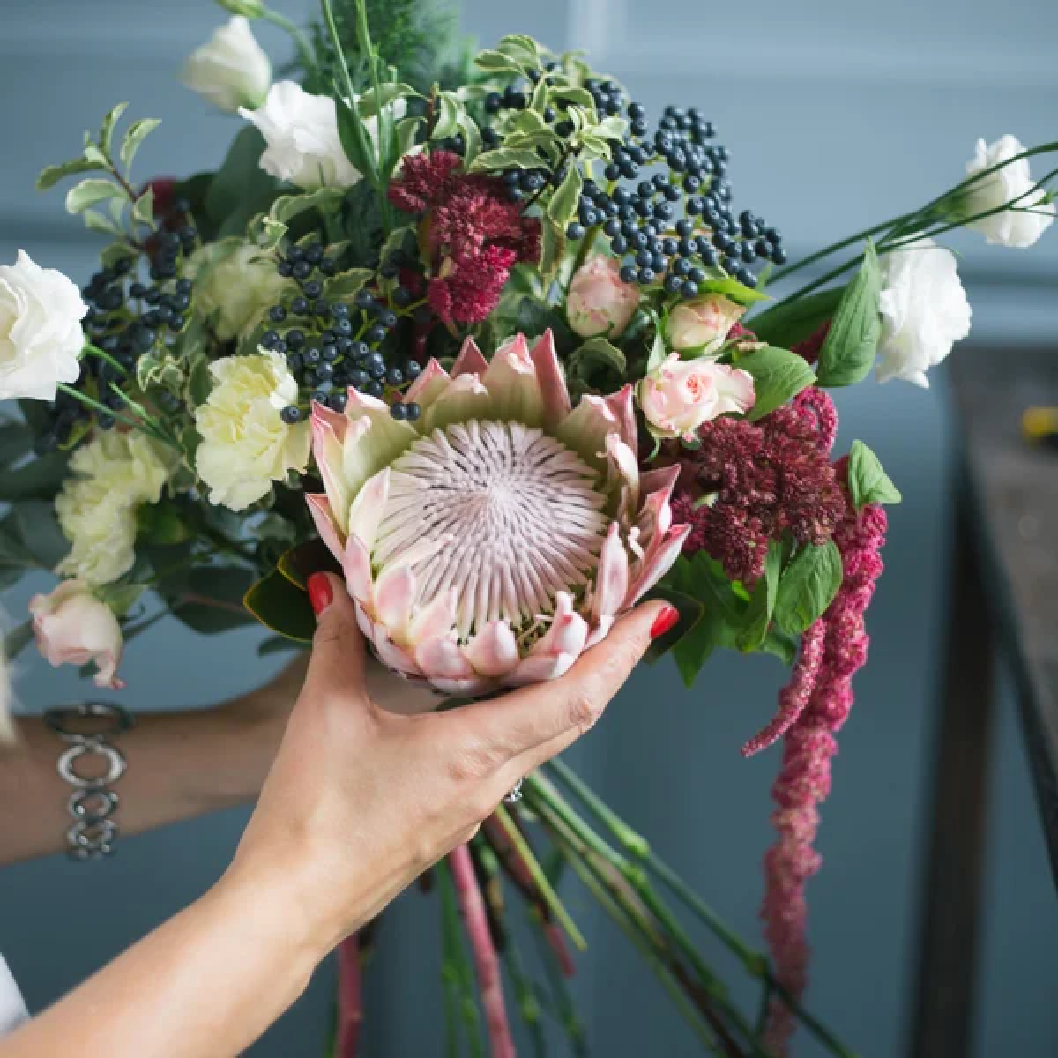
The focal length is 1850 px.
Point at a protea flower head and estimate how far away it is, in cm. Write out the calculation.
Position in the image: (491, 519)
Edge pixels: (311, 508), (685, 533)
Size in the image = sqrt((685 - 311)^2 + (533 - 508)^2) = 375 px
Real size ≈ 11.8 cm
Depth = focal length * real size / size in the image = 1850 * 11.8 / 375 = 58.2 cm
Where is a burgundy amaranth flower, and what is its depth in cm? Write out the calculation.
Position in the image: (815, 755)
Edge pixels: (767, 1041), (847, 459)
Size in the image = sqrt((847 - 767)^2 + (1041 - 459)^2) = 587 px
Real size ≈ 21.3 cm
Depth = focal length * real size / size in the image = 1850 * 21.3 / 587 = 67.1 cm
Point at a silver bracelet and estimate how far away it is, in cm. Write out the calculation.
Position in the image: (90, 789)
Edge pixels: (89, 702), (92, 857)
Size in the image = sqrt((92 - 89)^2 + (857 - 702)^2) = 155 px
Real size ≈ 6.8 cm
Depth = focal length * real size / size in the image = 1850 * 6.8 / 155 = 81.2 cm
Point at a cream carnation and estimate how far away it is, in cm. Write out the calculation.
Position in the image: (249, 429)
Edge pixels: (238, 510), (260, 353)
Size in the image = sqrt((260 - 238)^2 + (510 - 353)^2) = 159 px
Real size ≈ 5.2 cm
Depth = focal length * real size / size in the image = 1850 * 5.2 / 159 = 60.5 cm
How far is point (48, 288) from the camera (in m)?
0.58
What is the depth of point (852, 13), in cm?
103.2
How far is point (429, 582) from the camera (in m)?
0.58
